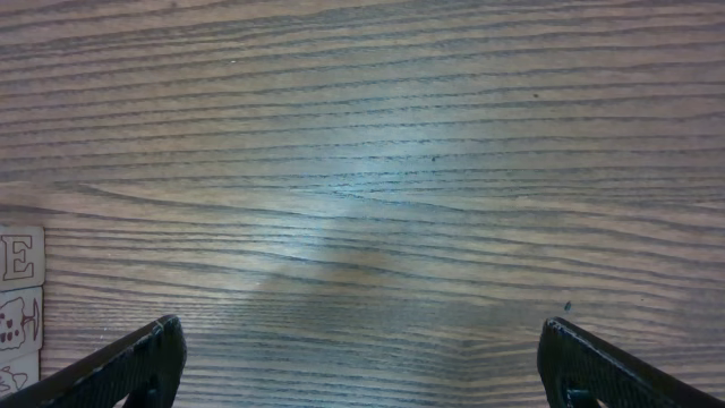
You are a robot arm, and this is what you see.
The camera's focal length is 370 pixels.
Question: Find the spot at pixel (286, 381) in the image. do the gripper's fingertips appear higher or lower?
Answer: higher

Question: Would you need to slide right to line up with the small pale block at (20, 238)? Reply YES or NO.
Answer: NO

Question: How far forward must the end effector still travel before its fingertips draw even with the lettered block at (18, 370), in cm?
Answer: 4.8 centimetres

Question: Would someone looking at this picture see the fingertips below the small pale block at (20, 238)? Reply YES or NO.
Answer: YES

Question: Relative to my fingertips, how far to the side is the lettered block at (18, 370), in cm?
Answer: left by 15.6 centimetres

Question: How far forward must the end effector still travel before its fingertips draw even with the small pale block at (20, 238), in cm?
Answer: 7.5 centimetres

